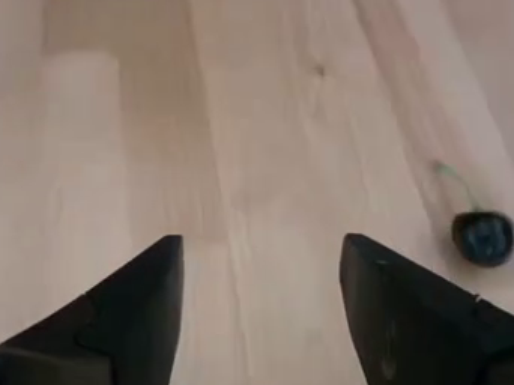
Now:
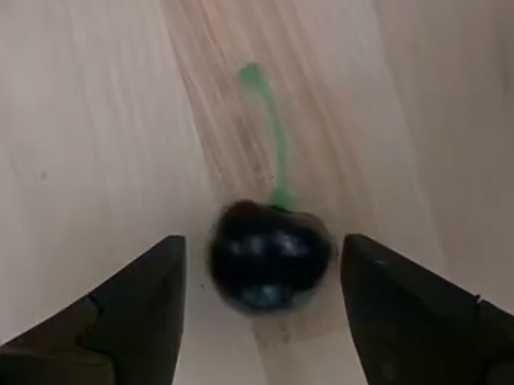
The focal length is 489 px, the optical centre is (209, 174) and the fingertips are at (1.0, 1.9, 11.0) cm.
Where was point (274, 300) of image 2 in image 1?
[494, 257]
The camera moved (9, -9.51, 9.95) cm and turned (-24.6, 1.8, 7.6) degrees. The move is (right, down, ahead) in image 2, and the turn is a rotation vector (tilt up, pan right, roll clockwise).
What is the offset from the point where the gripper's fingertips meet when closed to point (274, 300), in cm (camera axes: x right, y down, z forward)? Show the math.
Same point in image 1: (494, 257)
Lens distortion: small
Without the rotation = (494, 257) rotated by (24.6, -1.8, -7.6) degrees = (478, 5)
Disparity in y = 5 − 300 = -295 px
Pixels from centre = 5 − 174 = -169 px
Depth = (focal length × move down − pixels from centre × move ahead) ÷ disparity = (489 × (-9.51) − (-169) × 9.95) ÷ (-295) = (-4650.39 − (-1681.55)) ÷ (-295) = -2968.84 ÷ (-295) = 10.1 cm
Right of the camera = (x − centre x) × depth ÷ focal length = (274 − 209) × 10.1 ÷ 489 = 1.3 cm
Down from the camera = (y − centre y) × depth ÷ focal length = (300 − 174) × 10.1 ÷ 489 = 2.6 cm
Offset = (right, down, depth) − fingertips = (1.3, 2.6, 10.1) − (1.0, 1.9, 11.0) = (0.3, 0.7, -0.9) cm
Is that point where the fingertips would close? yes
